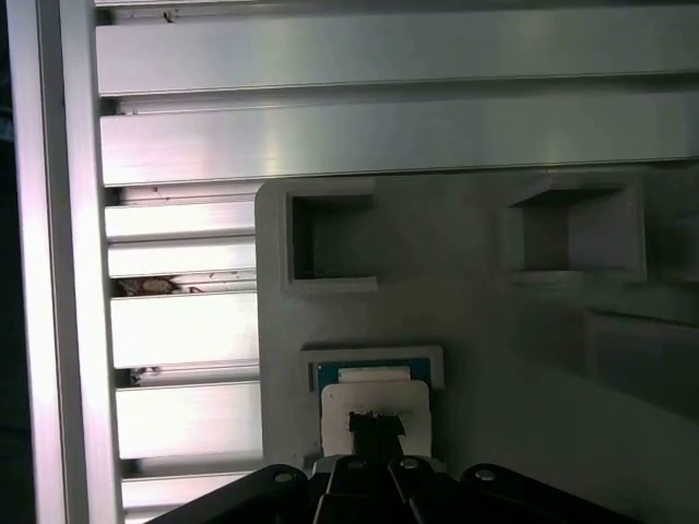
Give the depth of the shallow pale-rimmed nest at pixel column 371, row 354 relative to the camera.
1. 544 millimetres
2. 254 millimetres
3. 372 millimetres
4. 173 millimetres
4
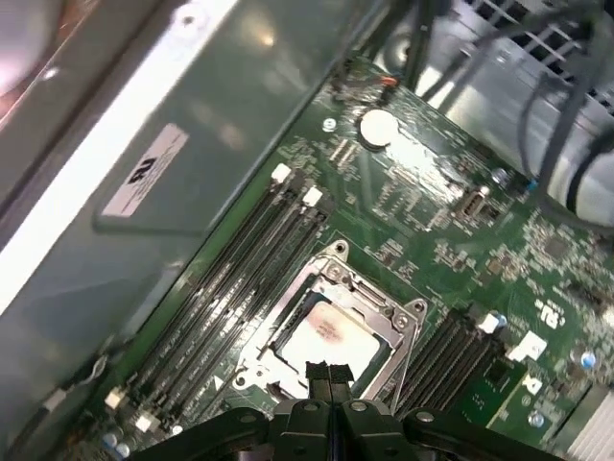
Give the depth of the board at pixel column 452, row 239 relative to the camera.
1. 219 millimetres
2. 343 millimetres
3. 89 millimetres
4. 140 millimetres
1
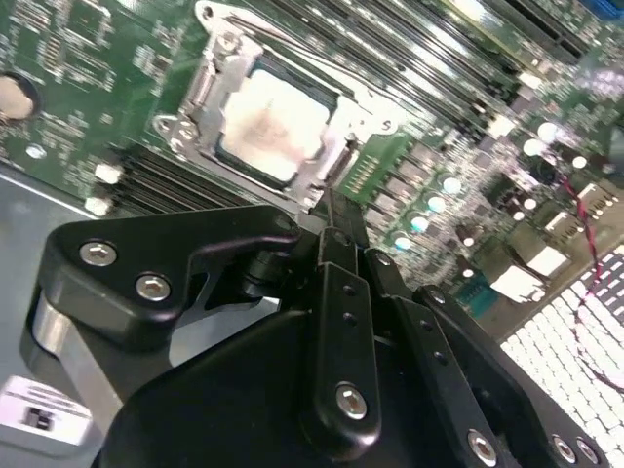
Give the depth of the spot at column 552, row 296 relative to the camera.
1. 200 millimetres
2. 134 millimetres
1
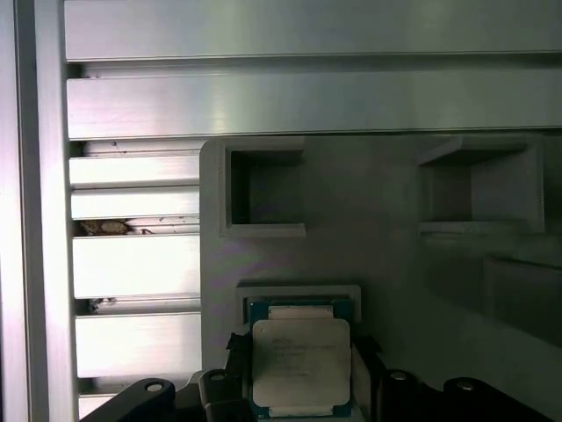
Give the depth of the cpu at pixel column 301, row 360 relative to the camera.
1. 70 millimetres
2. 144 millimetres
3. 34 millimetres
2
